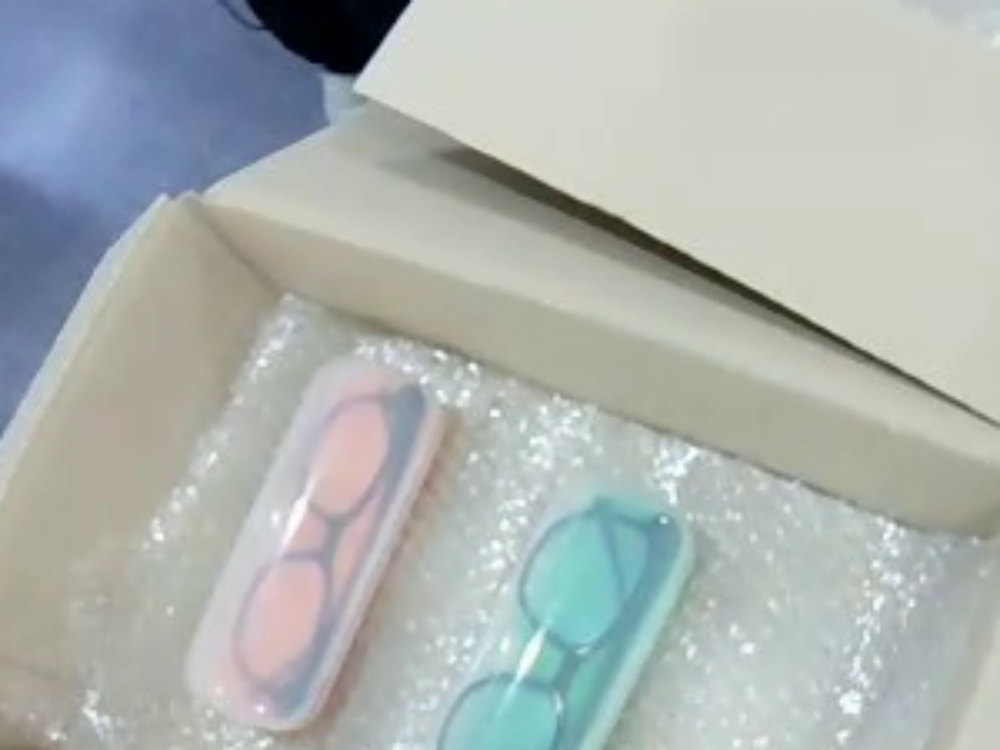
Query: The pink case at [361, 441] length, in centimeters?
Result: Around 16.7 cm.
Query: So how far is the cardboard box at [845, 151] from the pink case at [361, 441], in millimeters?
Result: Around 244 mm.
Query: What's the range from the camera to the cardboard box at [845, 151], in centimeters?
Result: Around 42.9 cm.
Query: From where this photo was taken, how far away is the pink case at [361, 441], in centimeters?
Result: Around 53.0 cm.
